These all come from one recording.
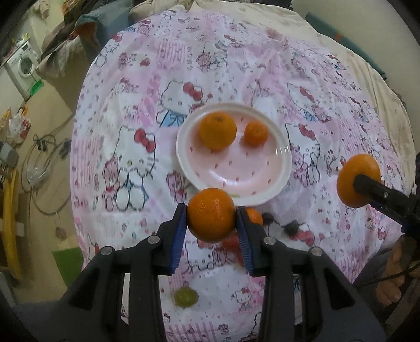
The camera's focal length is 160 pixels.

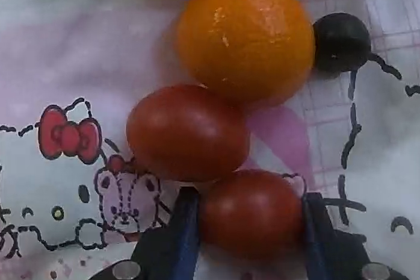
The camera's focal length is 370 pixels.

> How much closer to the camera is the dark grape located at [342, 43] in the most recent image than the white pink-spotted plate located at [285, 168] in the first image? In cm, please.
14.4 centimeters
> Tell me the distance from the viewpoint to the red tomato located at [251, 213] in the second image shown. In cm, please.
10.3 centimeters
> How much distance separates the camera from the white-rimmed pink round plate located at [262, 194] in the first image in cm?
23.9 centimeters
